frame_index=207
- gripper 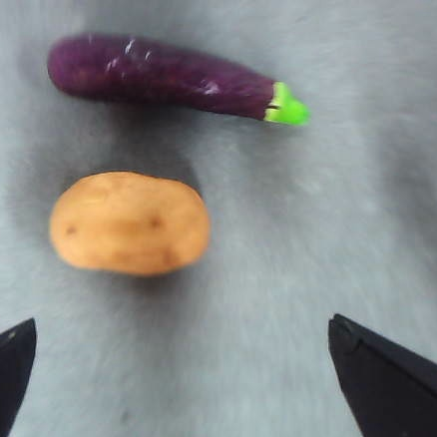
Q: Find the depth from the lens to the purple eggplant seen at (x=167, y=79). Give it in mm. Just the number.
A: 292
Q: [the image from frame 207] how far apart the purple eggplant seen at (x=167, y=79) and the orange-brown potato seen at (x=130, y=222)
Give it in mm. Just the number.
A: 103
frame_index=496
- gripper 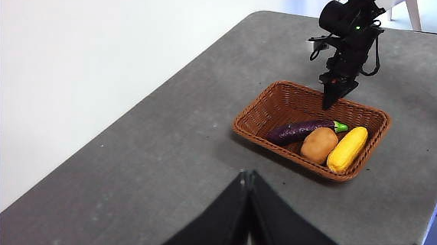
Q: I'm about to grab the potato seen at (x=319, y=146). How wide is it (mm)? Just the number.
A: 56
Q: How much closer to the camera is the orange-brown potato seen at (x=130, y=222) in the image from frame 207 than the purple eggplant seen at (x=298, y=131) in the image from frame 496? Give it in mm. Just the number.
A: 471
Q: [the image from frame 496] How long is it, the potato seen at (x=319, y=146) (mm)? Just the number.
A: 80
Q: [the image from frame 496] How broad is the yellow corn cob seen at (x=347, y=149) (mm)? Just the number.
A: 42
